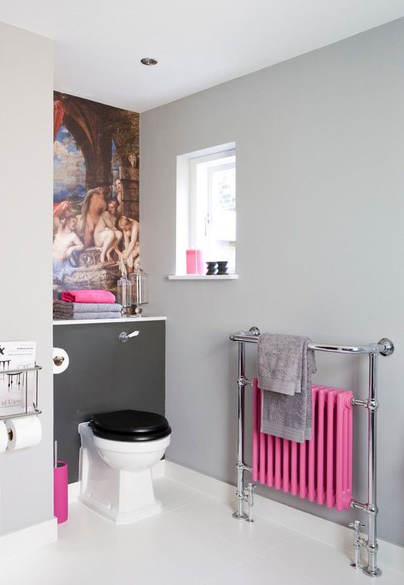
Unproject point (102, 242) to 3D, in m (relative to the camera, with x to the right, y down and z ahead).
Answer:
(-0.61, -0.31, 3.32)

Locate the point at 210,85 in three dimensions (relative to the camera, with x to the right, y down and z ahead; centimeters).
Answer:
(5, -115, 301)

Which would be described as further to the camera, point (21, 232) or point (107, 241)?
point (107, 241)

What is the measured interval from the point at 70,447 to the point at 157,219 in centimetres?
145

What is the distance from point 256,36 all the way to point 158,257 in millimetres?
1443

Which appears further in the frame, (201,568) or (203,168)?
(203,168)

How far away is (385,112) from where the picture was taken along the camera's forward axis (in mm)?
2273

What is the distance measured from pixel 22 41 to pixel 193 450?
7.53 ft

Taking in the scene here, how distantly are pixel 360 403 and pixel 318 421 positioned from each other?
218 millimetres

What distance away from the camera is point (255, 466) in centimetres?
263

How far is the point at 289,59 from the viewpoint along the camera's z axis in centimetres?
264

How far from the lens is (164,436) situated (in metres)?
2.69

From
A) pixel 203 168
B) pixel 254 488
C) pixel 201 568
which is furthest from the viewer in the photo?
pixel 203 168

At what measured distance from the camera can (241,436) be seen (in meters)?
2.75

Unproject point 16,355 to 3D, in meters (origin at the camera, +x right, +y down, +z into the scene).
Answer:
(-0.80, 0.27, 2.31)

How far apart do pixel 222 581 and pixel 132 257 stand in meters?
1.98

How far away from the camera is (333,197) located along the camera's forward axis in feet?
8.10

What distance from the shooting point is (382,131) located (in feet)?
7.50

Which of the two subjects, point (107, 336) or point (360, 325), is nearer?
point (360, 325)

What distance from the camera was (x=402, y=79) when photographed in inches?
87.2

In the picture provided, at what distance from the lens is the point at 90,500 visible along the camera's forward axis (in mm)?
2846

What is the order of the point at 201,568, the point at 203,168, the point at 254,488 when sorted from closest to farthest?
the point at 201,568, the point at 254,488, the point at 203,168

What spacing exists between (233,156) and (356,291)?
1198mm
